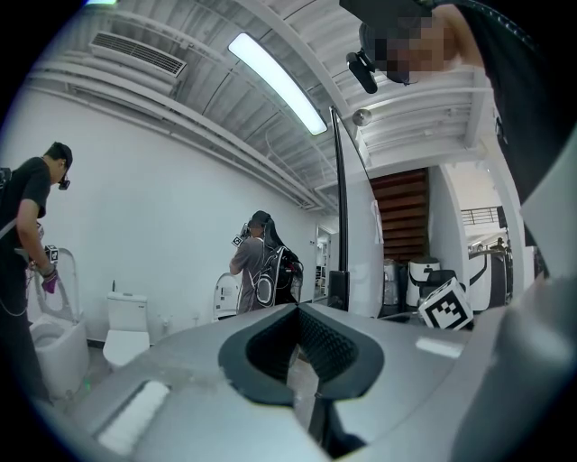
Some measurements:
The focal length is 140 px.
[INFO] measured depth of the point at (387, 198) (centimeters): 212
[INFO] distant one of the point at (316, 185), the point at (352, 113): point at (316, 185)
[INFO] the point at (193, 318) compared to the point at (195, 167), nearer: point at (193, 318)
[INFO] the point at (352, 113) / the point at (262, 180) distance (centimeters): 163
[INFO] the point at (243, 186) camera distance (centimeters): 214
[INFO] Euclidean the point at (193, 318)–the point at (243, 186) (centimeters): 205
